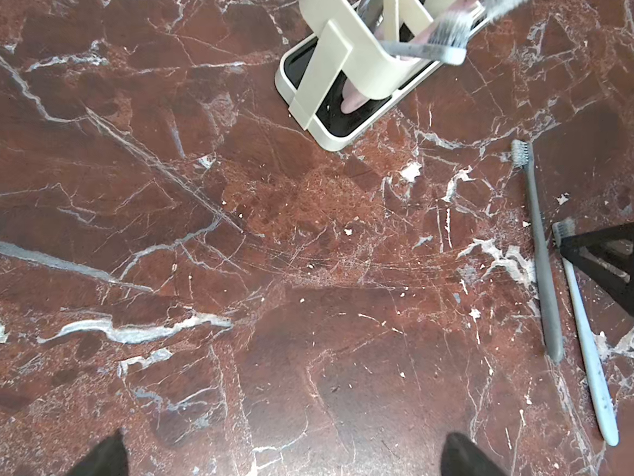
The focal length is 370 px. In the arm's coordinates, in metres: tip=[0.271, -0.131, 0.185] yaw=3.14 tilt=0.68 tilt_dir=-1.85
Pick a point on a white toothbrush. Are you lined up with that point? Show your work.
White toothbrush: at (566, 226)
Where the gripper would land if it went straight down: (230, 365)
Error right in the picture ≈ 0.311 m
Error up in the picture ≈ 0.108 m
Picture right, in the arm's axes = (cos(yaw), sin(yaw)) = (cos(3.14), sin(3.14)) = (-1.000, 0.002)
Picture up, in the arm's axes = (-sin(yaw), cos(yaw)) = (-0.002, -1.000)
Move = error right · picture right + error up · picture up = 0.311 · (-1.000, 0.002) + 0.108 · (-0.002, -1.000) = (-0.311, -0.107) m
Goal = tip + move = (0.271, -0.131) + (-0.311, -0.107) = (-0.040, -0.238) m
Length of the move = √((-0.311)² + (-0.107)²) = 0.329 m
Lined up (within 0.02 m)? 0.329 ≥ 0.02, so no
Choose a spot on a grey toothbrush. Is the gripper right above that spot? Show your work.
Grey toothbrush: at (519, 149)
Where the gripper would land if it went straight down: (230, 365)
Error right in the picture ≈ 0.260 m
Error up in the picture ≈ 0.172 m
Picture right, in the arm's axes = (cos(yaw), sin(yaw)) = (cos(3.14), sin(3.14)) = (-1.000, 0.002)
Picture up, in the arm's axes = (-sin(yaw), cos(yaw)) = (-0.002, -1.000)
Move = error right · picture right + error up · picture up = 0.260 · (-1.000, 0.002) + 0.172 · (-0.002, -1.000) = (-0.260, -0.171) m
Goal = tip + move = (0.271, -0.131) + (-0.260, -0.171) = (0.011, -0.302) m
Length of the move = √((-0.260)² + (-0.171)²) = 0.311 m
Lined up (within 0.02 m)? 0.311 ≥ 0.02, so no
